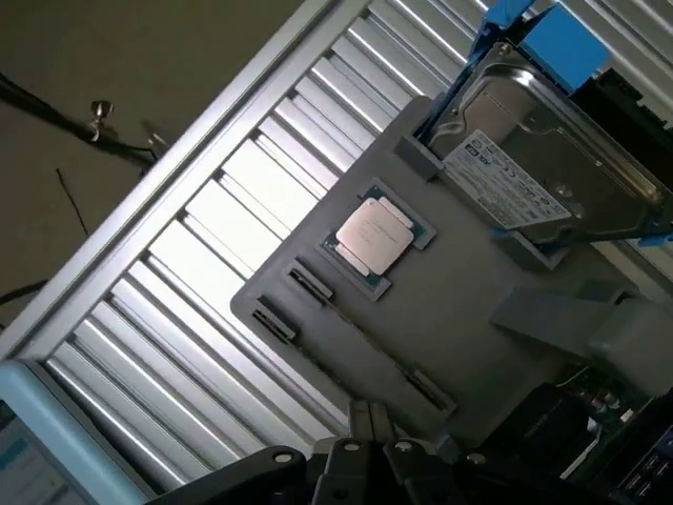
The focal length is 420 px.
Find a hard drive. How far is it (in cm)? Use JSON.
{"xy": [522, 152], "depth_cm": 18.3}
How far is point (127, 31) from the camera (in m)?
1.194
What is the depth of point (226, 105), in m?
0.300
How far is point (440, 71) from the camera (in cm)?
30.3
